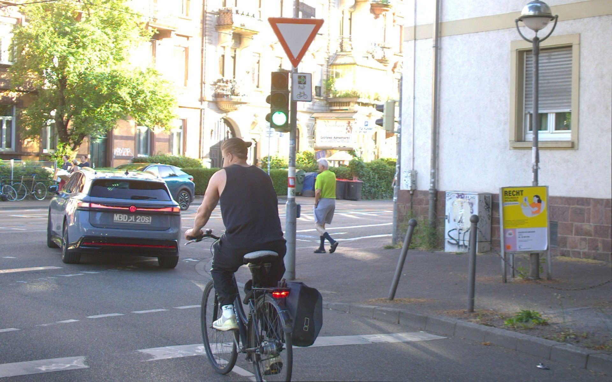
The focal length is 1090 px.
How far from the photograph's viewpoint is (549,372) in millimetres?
8862

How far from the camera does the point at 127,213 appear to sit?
651 inches

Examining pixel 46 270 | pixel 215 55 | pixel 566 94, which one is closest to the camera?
pixel 46 270

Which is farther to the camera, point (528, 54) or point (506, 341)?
point (528, 54)

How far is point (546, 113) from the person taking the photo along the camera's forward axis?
1807 centimetres

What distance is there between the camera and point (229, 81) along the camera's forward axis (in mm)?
57951

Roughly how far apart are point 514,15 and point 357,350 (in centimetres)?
1030

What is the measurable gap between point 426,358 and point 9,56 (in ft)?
130

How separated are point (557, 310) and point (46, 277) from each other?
7126mm

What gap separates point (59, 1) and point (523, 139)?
30737 mm

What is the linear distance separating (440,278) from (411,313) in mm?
3821

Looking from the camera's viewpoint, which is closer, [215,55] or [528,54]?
[528,54]

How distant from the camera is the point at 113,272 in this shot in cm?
1639

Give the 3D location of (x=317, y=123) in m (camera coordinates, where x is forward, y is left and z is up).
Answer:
(65.95, -0.85, 3.80)

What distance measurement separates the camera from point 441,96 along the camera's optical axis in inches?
783

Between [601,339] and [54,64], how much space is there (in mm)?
34605

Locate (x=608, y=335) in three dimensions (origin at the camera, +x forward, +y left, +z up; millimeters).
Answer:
(10090, -2818, -1362)

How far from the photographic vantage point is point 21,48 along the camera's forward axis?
4490 centimetres

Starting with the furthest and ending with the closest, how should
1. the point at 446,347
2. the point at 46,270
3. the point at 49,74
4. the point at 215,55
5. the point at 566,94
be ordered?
the point at 215,55
the point at 49,74
the point at 566,94
the point at 46,270
the point at 446,347

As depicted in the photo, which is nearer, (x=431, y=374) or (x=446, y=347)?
(x=431, y=374)

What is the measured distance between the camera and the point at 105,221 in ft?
54.4

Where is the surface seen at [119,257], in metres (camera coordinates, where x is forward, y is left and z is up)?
(16.54, 2.80, -1.06)

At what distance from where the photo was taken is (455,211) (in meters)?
19.0
